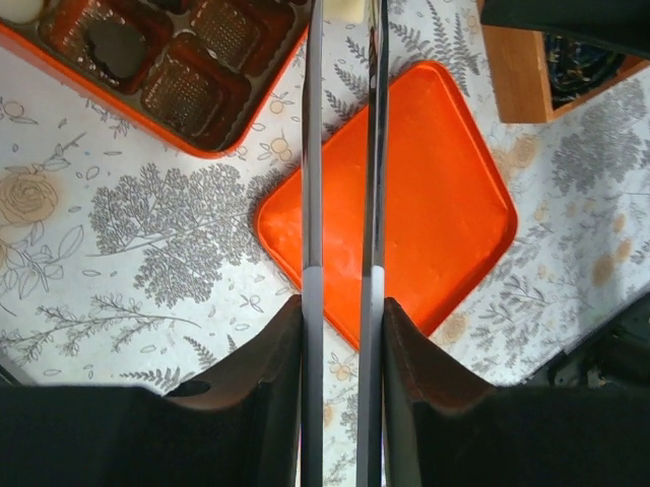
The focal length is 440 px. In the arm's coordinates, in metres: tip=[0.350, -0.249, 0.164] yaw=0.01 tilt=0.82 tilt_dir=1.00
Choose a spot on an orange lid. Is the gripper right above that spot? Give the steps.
Orange lid: at (451, 220)
Where the gripper would land: (226, 232)
Gap right in the picture ≈ 0.185 m
Gap up in the picture ≈ -0.006 m, after correcting for the viewing angle (in raw pixels, the point is above the landing spot)
Picture right, in the arm's axes = (cos(yaw), sin(yaw)) = (cos(0.01), sin(0.01)) = (1.000, 0.010)
Picture up, in the arm's axes = (-sin(yaw), cos(yaw)) = (-0.010, 1.000)
Move = gap right · picture right + gap up · picture up = 0.185 · (1.000, 0.010) + (-0.006) · (-0.010, 1.000) = (0.185, -0.004) m
Target = tip + move = (0.350, -0.249) + (0.185, -0.004) = (0.535, -0.253) m
Length of the move = √(0.185² + (-0.004)²) = 0.185 m
Lined up (within 0.02 m)? 0.185 ≥ 0.02, so no
